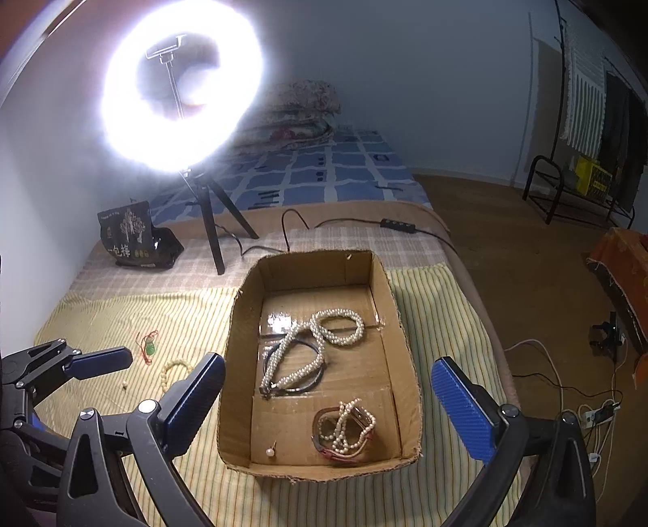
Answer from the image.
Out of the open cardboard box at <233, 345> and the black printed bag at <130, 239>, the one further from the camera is the black printed bag.
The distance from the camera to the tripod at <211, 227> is 39.5 centimetres.
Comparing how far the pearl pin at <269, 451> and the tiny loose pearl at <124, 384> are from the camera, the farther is the tiny loose pearl.
